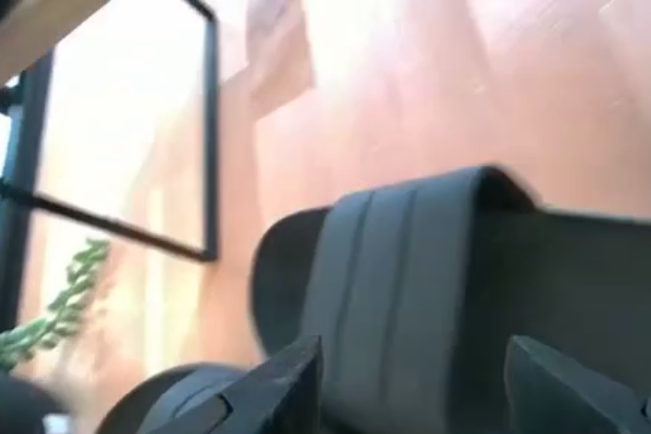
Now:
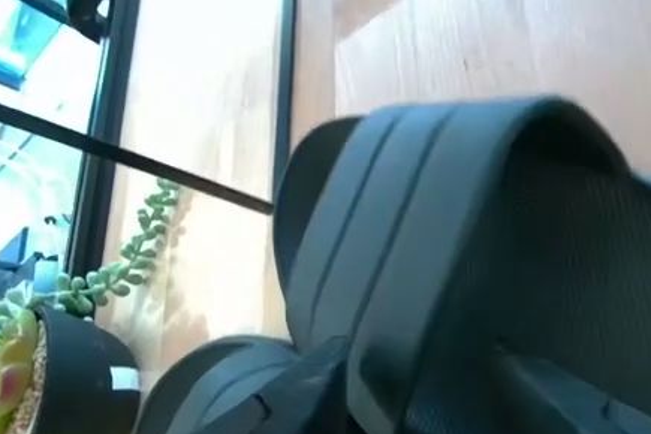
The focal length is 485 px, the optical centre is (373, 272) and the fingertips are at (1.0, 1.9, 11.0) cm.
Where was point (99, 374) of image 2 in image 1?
[36, 422]
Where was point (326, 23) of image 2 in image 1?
[245, 105]
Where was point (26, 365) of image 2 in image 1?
out of view
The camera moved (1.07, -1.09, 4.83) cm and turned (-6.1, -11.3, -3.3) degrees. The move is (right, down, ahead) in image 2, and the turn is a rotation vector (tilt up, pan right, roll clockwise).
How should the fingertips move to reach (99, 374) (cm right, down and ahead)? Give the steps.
In image 1: (36, 422)
Lens distortion: small
With the camera's turn undone = (36, 422) rotated by (6.1, 11.3, 3.3) degrees = (162, 340)
Disparity in x = 162 - 99 = 63 px
Pixels from centre = 162 - 373 = -211 px
Depth = (focal length * move right - pixels from centre * move ahead) / disparity = (485 * 1.07 - (-211) * 4.83) / 63 = (518.95 - (-1019.13)) / 63 = 1538.08 / 63 = 24.4 cm
Right of the camera ≈ -14.0 cm
Down from the camera ≈ 5.2 cm
Offset = (right, down, depth) - fingertips = (-14.0, 5.2, 24.4) - (1.0, 1.9, 11.0) = (-15.0, 3.3, 13.4) cm
Is that point where the fingertips would close? no
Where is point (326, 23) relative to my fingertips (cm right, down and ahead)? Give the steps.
In image 1: (245, 105)
Lens distortion: small
With the camera's turn undone = (245, 105) rotated by (6.1, 11.3, 3.3) degrees = (351, 46)
Disparity in x = 351 - 326 = 25 px
Pixels from centre = 351 - 373 = -22 px
Depth = (focal length * move right - pixels from centre * move ahead) / disparity = (485 * 1.07 - (-22) * 4.83) / 25 = (518.95 - (-106.26)) / 25 = 625.21 / 25 = 25.0 cm
Right of the camera ≈ -2.4 cm
Down from the camera ≈ -13.0 cm
Offset = (right, down, depth) - fingertips = (-2.4, -13.0, 25.0) - (1.0, 1.9, 11.0) = (-3.4, -14.9, 14.0) cm
Is that point where the fingertips would close? no
